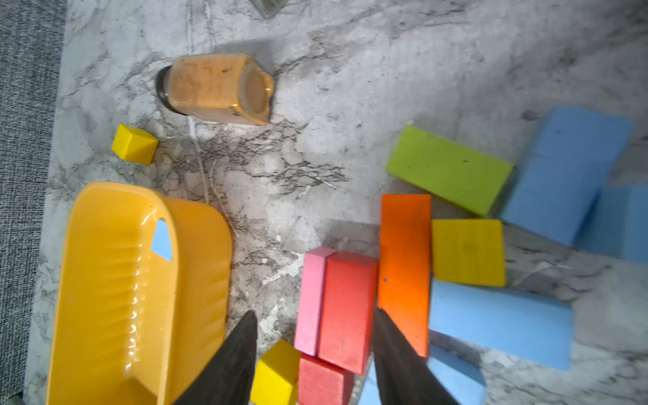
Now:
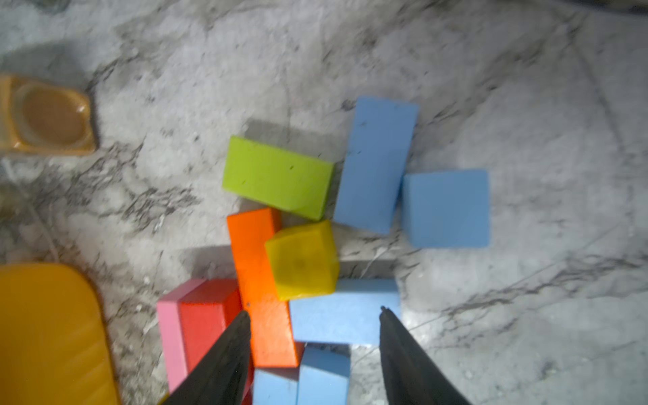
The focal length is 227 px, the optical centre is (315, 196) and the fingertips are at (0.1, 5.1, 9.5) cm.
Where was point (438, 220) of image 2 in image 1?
out of view
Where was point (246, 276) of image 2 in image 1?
[390, 253]
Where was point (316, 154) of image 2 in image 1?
[490, 154]
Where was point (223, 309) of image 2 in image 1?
[370, 275]
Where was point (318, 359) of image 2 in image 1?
[448, 359]
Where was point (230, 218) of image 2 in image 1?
[385, 197]
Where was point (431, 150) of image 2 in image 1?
[631, 172]
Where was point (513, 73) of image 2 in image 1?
out of view
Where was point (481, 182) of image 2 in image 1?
out of view
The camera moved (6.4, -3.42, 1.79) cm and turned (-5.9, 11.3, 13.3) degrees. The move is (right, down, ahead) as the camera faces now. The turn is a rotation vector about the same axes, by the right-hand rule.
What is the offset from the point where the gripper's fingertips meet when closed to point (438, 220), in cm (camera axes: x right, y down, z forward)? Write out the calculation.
Same point in image 1: out of view, so can't triangulate
Depth by eye ≈ 9.5 cm
Right of the camera = (x − centre x) × depth ÷ focal length = (438 − 315) × 9.5 ÷ 227 = 5.1 cm
Down from the camera = (y − centre y) × depth ÷ focal length = (220 − 196) × 9.5 ÷ 227 = 1.0 cm
Offset = (right, down, depth) − fingertips = (5.1, 1.0, 9.5) − (0.1, 5.1, 9.5) = (5.0, -4.1, 0.0) cm
Would the fingertips close on that exact spot? no
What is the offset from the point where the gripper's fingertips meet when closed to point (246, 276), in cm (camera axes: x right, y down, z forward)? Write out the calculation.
Same point in image 1: (390, 253)
Lens distortion: small
Corrected for the turn = (390, 253) rotated by (5.9, -11.3, -13.3) degrees = (350, 214)
Parallax in x = 350 − 246 = 104 px
Pixels from centre = 350 − 315 = 35 px
Depth = (focal length × move right − pixels from centre × move ahead) ÷ parallax = (227 × 6.4 − 35 × 1.79) ÷ 104 = (1452.8 − 62.65) ÷ 104 = 1390.15 ÷ 104 = 13.4 cm
Right of the camera ≈ -4.1 cm
Down from the camera ≈ 4.4 cm
Offset = (right, down, depth) − fingertips = (-4.1, 4.4, 13.4) − (0.1, 5.1, 9.5) = (-4.2, -0.7, 3.9) cm
Would the fingertips close on that exact spot? no
